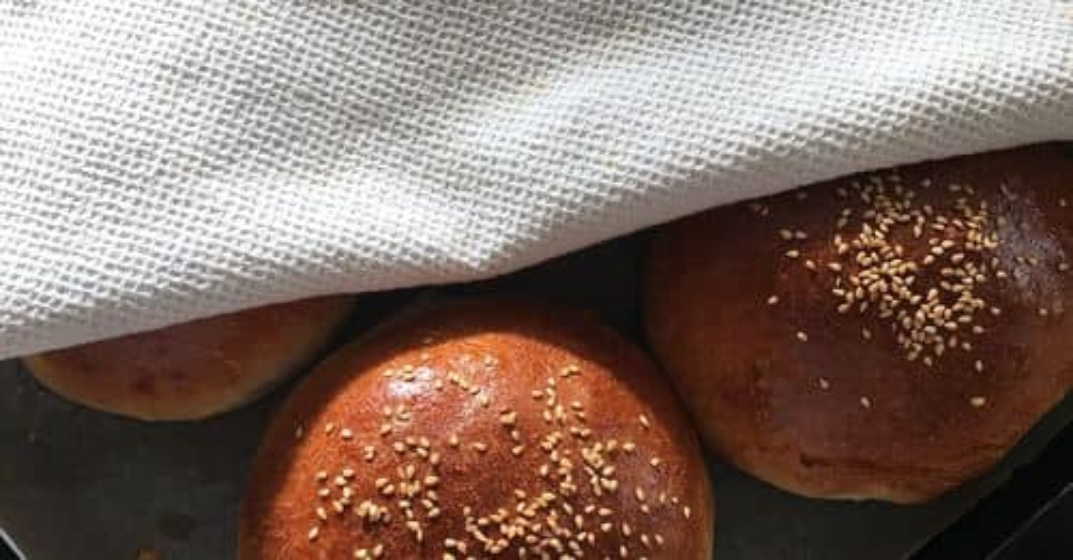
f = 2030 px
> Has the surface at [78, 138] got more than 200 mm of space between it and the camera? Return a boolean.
True
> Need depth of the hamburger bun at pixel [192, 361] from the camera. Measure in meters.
0.484 m
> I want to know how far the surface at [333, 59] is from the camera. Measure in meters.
0.467 m
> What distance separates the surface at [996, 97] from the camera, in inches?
18.2 in
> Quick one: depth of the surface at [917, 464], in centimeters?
48.0 cm
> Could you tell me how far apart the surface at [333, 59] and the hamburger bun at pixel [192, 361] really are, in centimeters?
8.1 cm
